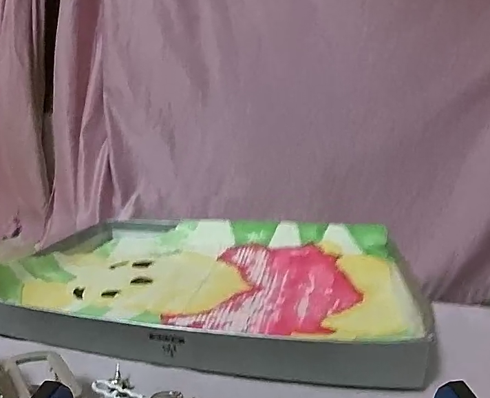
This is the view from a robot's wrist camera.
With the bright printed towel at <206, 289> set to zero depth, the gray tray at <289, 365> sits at -14.7cm.
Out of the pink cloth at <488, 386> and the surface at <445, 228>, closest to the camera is the pink cloth at <488, 386>.
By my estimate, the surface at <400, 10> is 99.0cm from the camera.
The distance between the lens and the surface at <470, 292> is 100.3cm.
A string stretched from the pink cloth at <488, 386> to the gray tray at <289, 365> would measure 14.0cm.
